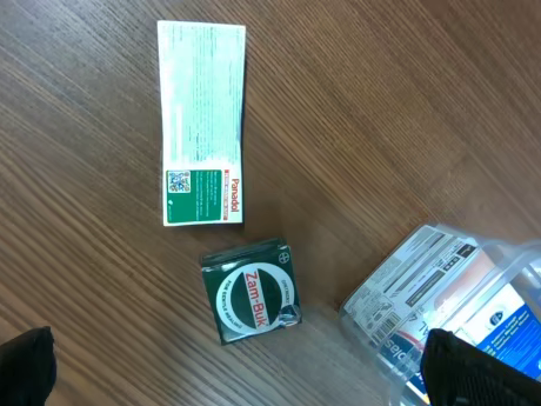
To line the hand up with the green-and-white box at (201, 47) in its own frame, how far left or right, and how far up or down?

left 23 millimetres, then up 61 millimetres

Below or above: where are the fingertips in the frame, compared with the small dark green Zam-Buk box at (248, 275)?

below

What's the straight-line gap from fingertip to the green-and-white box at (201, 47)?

180 millimetres

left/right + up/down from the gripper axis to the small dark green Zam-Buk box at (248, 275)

right 5 millimetres, then down 80 millimetres

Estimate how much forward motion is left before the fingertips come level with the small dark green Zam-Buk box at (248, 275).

142 millimetres

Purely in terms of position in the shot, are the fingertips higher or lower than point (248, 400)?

higher

